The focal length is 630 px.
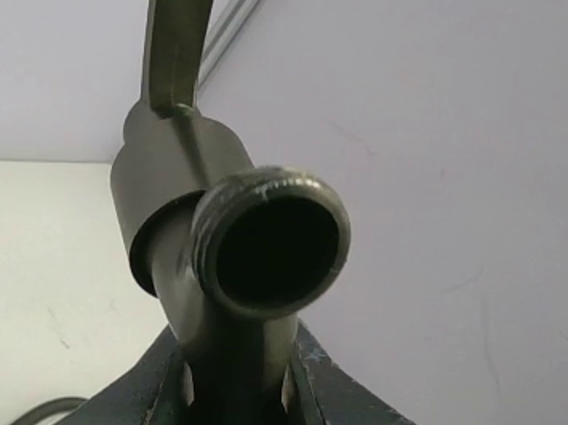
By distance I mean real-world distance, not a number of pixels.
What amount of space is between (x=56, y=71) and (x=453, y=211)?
0.514 meters

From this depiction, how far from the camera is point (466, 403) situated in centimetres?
78.7

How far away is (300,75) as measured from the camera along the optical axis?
879 millimetres

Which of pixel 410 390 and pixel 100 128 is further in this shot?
pixel 100 128

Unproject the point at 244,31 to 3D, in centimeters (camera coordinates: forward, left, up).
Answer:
(91.7, 5.9, 25.9)

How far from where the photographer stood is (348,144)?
0.849 metres

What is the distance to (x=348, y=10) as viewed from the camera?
0.842m

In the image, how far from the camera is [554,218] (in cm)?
73.4

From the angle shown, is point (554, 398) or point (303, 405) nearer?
point (303, 405)

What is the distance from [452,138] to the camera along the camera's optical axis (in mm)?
785

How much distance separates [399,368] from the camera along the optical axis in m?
0.828

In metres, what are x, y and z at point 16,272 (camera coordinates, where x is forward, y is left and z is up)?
(0.669, 0.293, -0.066)

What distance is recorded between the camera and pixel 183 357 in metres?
0.113

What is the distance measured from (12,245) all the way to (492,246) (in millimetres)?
563

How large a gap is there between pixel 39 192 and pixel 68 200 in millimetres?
41

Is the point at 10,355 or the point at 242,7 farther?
the point at 242,7

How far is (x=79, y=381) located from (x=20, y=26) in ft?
1.260

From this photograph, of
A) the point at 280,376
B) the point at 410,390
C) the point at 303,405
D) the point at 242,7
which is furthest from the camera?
the point at 242,7

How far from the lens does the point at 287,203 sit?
0.302 ft

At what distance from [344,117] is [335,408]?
77.9 cm

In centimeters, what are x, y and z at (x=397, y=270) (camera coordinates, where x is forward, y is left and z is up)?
(82.5, -14.7, -7.7)

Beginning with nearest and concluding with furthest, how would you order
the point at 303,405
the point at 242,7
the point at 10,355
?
the point at 303,405
the point at 10,355
the point at 242,7
